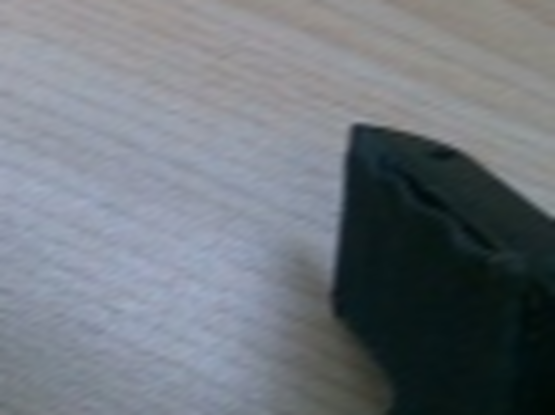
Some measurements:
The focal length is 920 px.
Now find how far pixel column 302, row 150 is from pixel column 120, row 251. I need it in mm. 29 mm
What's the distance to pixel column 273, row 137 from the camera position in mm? 126 mm
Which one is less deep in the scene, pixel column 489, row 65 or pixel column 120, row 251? Pixel column 120, row 251
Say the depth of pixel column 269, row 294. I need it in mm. 116 mm
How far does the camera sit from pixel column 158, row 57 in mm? 128 mm
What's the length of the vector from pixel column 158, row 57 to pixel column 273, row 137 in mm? 19 mm
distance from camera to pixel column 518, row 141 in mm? 134 mm
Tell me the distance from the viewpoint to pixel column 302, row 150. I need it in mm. 126 mm
